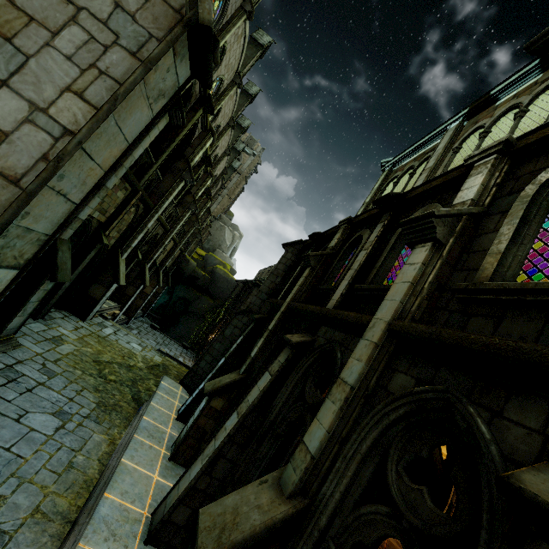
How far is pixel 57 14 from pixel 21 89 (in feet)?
3.42

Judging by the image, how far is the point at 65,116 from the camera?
128 inches

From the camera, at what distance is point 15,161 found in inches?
123

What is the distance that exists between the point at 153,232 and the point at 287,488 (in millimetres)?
17823

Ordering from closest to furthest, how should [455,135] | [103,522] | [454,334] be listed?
[454,334], [103,522], [455,135]

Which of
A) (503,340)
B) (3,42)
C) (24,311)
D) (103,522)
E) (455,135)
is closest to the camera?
(503,340)

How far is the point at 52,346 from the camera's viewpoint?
979 cm

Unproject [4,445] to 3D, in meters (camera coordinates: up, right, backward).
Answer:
(-3.40, -5.36, -5.46)

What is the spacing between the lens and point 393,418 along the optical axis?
10.1 feet

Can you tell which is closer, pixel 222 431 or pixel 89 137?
pixel 89 137

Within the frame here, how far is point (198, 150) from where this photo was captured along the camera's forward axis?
1544 cm

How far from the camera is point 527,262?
3369mm

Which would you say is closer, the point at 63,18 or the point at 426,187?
the point at 63,18

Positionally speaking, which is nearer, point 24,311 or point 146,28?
point 146,28

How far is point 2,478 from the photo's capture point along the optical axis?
489cm

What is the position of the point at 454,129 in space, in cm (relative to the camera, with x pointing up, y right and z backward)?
(514, 635, -970)

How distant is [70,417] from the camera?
23.8 feet

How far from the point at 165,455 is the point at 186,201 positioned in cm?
1728

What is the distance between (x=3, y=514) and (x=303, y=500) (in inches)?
196

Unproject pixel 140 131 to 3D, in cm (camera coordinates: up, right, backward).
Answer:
(215, -202, -413)

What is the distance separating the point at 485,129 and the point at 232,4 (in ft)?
52.7

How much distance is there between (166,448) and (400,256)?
8282 mm

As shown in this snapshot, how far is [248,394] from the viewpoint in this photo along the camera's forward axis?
6.22 m
